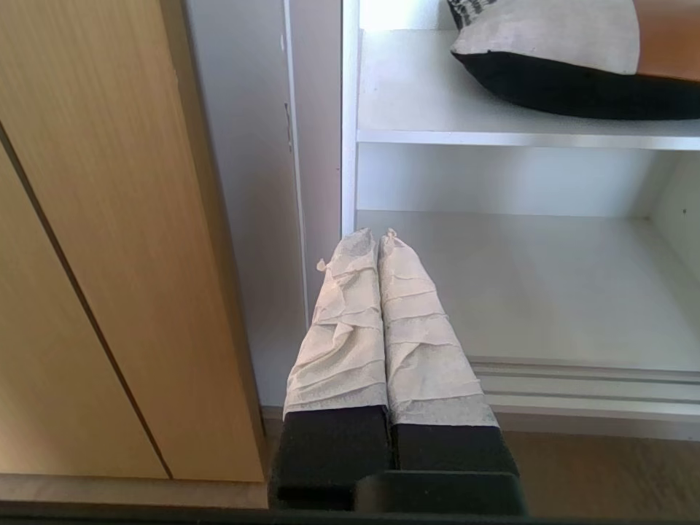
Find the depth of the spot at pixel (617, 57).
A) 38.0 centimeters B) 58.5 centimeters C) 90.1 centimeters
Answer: B) 58.5 centimeters
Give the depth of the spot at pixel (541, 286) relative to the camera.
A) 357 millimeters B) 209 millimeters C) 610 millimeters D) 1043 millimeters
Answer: D) 1043 millimeters
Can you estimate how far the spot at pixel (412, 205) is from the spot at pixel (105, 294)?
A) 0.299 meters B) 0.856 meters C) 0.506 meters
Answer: B) 0.856 meters
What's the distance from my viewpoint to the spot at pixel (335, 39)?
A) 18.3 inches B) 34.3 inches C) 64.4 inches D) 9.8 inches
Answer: A) 18.3 inches
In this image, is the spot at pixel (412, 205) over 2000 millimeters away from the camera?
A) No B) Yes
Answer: A) No
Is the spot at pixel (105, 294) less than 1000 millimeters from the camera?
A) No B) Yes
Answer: B) Yes
